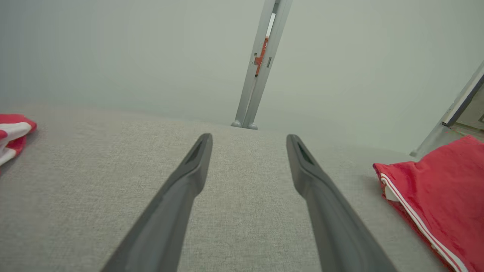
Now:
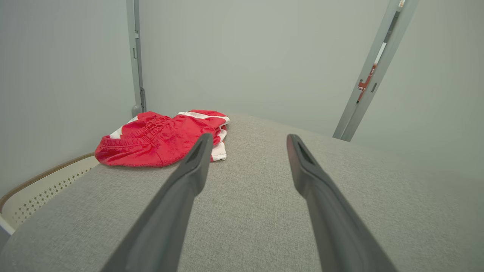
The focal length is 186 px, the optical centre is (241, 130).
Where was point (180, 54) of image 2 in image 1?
out of view
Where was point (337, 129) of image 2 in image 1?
[239, 111]
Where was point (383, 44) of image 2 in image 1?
[272, 14]
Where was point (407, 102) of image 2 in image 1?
[301, 77]
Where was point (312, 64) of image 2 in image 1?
[198, 35]
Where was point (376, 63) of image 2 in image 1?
[267, 36]
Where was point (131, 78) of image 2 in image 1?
out of view
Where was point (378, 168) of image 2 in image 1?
[268, 162]
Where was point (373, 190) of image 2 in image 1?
[256, 203]
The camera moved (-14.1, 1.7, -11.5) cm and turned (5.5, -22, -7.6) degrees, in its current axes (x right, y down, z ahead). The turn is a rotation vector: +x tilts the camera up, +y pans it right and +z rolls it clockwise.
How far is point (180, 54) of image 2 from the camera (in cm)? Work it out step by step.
Same point in image 1: out of view, so can't triangulate
Depth by eye ~ 83.3 cm
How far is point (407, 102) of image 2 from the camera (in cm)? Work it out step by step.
Same point in image 1: (301, 77)
Lens distortion: too large to triangulate
Depth by eye ~ 67.3 cm
